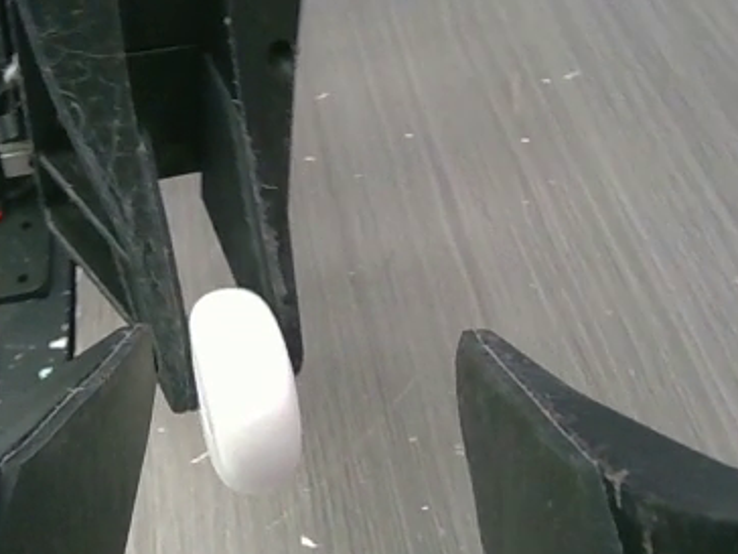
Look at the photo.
Operator: At what distance from the camera does point 21,210 appear?
Robot: 48.5 cm
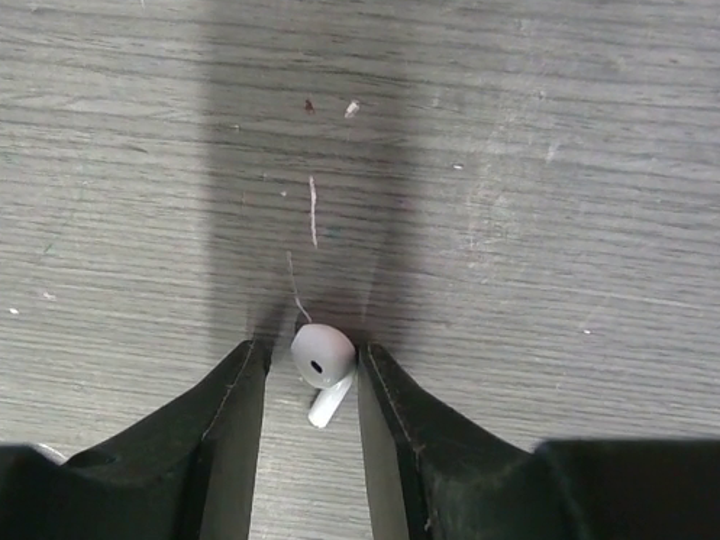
Operator: At what distance from the camera does point 326,532 appear?
Robot: 18.3 cm
